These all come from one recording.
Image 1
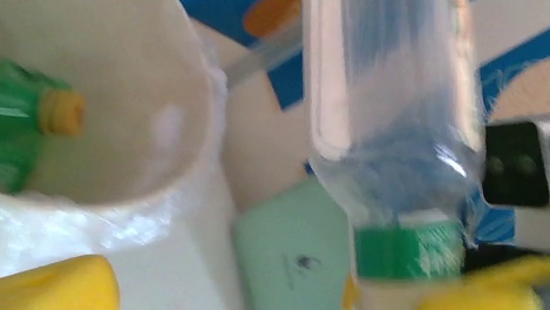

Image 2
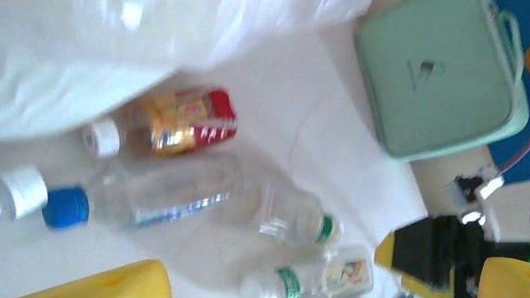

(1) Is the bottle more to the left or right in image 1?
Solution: left
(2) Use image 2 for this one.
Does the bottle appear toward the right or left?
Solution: left
